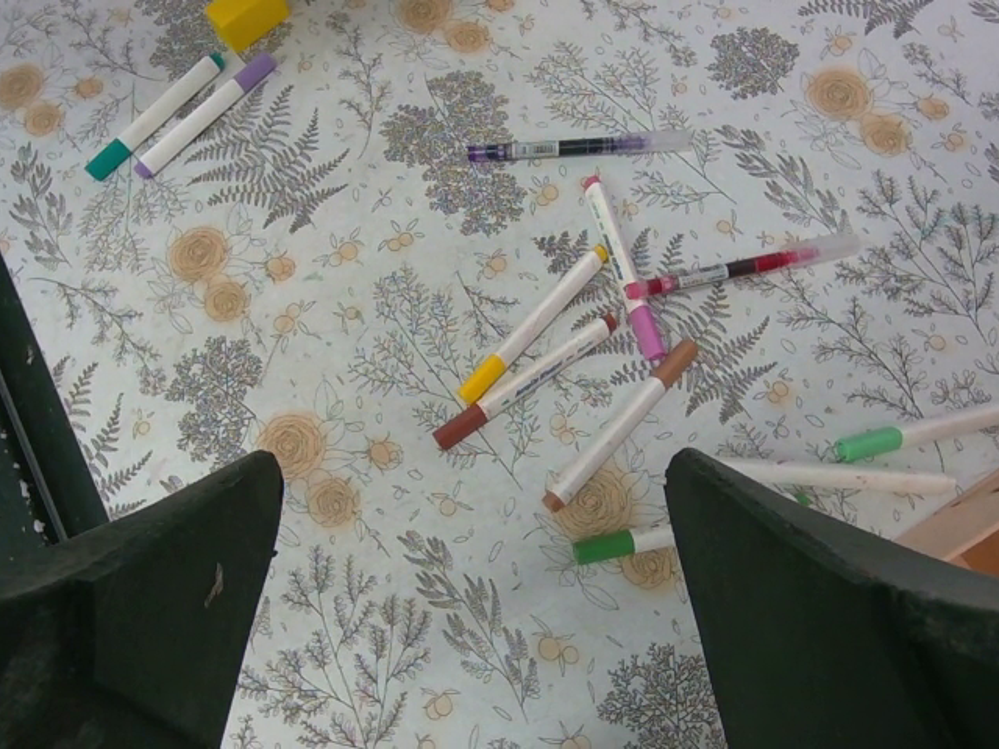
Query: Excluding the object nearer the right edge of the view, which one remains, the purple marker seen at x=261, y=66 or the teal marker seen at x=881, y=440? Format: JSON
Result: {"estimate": "the purple marker"}
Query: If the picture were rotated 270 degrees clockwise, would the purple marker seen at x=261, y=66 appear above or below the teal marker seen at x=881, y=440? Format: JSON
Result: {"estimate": "below"}
